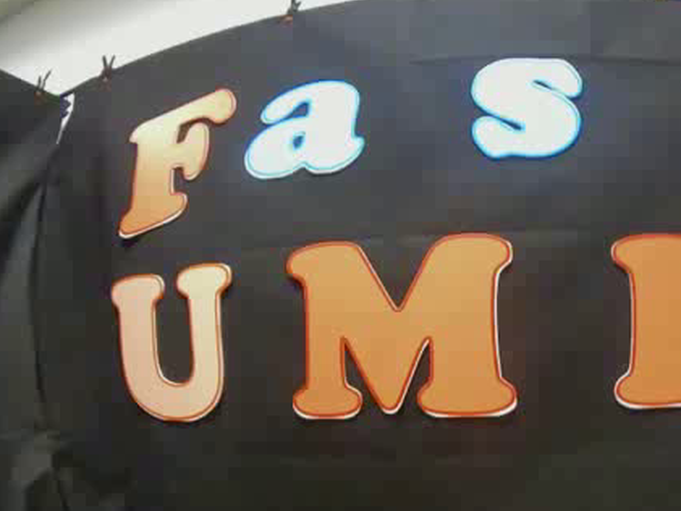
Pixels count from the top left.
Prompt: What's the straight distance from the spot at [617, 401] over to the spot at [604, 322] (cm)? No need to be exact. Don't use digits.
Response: Fourteen centimetres.

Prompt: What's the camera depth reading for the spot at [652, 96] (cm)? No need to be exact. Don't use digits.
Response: Seventy-eight centimetres.

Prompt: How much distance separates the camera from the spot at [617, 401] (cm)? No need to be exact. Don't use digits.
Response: Sixty-eight centimetres.

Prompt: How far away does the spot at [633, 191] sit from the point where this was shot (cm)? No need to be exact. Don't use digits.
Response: Seventy-five centimetres.

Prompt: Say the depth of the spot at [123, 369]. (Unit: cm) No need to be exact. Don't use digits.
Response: One hundred six centimetres.

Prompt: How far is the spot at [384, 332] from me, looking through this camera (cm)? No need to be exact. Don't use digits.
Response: Eighty-three centimetres.

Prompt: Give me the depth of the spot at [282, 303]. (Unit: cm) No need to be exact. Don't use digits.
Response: Ninety-two centimetres.

